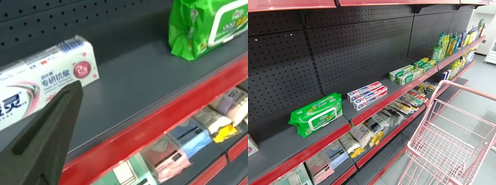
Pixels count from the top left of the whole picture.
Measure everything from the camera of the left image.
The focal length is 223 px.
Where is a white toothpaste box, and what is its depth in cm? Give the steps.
Pixel: (16, 100)
Endpoints: (6, 65), (26, 116)
Span in pixels = √((26 − 6)² + (116 − 65)²) = 55 px
Physical span ≈ 7.2 cm
Distance from the camera = focal length × physical span ÷ span in pixels = 223 × 7.2 ÷ 55 = 29.2 cm
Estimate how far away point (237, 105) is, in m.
0.799
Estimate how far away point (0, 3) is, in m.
0.401
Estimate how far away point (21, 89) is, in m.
0.285
